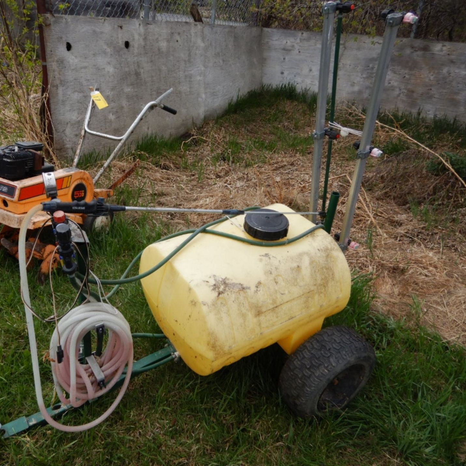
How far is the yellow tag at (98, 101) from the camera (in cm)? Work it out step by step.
Opposite edges: (92, 91), (104, 108)
True size ≈ 14.4 cm
Size in pixels = √((104 - 92)² + (108 - 91)²) = 21 px
Focal length ≈ 450 px
Distance = focal length × true size / size in pixels = 450 × 14.4 / 21 = 308.6 cm
